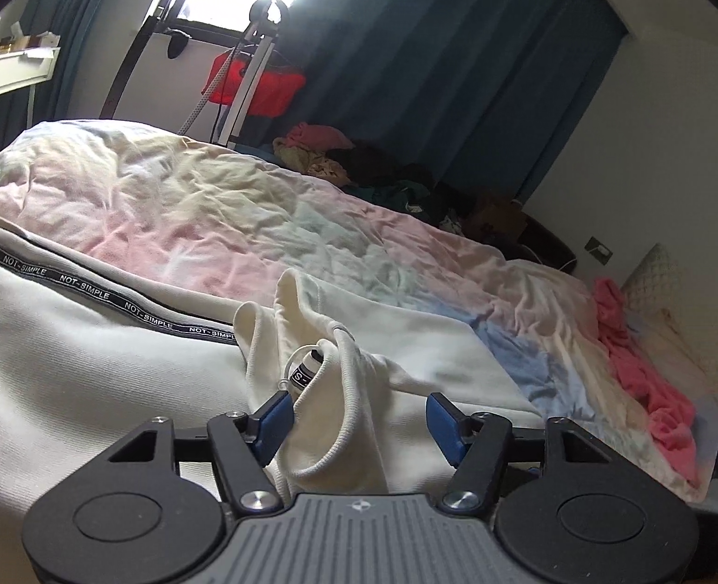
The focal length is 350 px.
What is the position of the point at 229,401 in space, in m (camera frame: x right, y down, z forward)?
(-0.077, 0.064, 0.188)

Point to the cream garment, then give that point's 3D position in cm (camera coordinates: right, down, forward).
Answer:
(103,364), at (-14.3, 3.8, 15.1)

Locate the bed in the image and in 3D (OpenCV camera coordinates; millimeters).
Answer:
(219,215), at (-182, -102, 423)

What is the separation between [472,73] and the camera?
148.0cm

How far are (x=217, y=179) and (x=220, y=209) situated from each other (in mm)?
94

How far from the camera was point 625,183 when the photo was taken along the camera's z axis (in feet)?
4.614

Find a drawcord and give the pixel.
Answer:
(287, 366)

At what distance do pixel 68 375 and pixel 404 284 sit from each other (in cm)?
46.6

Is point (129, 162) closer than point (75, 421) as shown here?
No

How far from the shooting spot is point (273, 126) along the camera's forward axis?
145.4 centimetres

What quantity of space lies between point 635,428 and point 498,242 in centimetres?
94.0

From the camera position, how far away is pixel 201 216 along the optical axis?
0.403 m

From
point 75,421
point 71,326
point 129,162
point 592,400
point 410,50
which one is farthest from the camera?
point 410,50

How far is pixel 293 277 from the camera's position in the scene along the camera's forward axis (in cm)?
26.0

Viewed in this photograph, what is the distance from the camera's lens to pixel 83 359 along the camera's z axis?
14.3cm

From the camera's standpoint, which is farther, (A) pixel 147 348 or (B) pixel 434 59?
(B) pixel 434 59

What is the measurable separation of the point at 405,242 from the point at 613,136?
1.850m

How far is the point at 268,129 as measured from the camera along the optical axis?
1.443 metres

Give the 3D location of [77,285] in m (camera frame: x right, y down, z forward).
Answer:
(-0.196, -0.009, 0.182)

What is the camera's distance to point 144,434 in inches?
3.03
